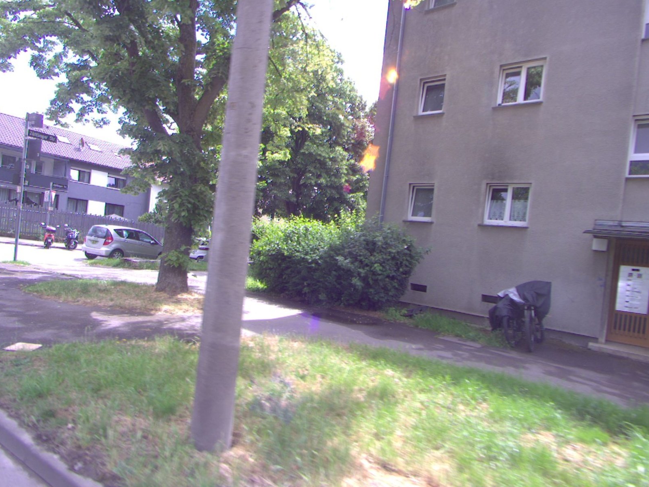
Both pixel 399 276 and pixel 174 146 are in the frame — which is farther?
pixel 399 276

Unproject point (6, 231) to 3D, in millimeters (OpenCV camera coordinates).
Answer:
(-18477, -669, 23256)

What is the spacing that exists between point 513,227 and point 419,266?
2478 mm

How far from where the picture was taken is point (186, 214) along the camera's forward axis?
297 inches

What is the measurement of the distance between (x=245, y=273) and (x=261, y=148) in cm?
83

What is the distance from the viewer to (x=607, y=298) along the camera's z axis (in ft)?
26.9

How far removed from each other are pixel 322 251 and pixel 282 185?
15.9 m

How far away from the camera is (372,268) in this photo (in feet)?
29.7

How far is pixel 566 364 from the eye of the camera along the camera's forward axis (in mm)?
6571

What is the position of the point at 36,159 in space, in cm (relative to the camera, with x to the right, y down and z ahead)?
(-825, -231, 1151)

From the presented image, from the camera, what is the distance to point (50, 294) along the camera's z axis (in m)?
6.79

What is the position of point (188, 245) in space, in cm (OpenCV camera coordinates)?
(-274, 5, 803)

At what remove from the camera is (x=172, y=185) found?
7355mm

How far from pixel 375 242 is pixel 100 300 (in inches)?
218

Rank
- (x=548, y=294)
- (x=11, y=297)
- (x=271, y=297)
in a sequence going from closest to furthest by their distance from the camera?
(x=11, y=297) → (x=548, y=294) → (x=271, y=297)

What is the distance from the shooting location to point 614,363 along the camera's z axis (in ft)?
22.8

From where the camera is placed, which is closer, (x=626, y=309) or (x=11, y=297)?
(x=11, y=297)

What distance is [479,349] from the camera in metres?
6.94

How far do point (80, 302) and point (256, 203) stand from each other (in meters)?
5.56

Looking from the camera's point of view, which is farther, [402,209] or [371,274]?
[402,209]

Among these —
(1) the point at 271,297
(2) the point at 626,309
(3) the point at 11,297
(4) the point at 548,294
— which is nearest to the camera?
(3) the point at 11,297

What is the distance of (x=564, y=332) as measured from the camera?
865 cm

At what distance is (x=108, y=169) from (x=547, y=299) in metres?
39.0
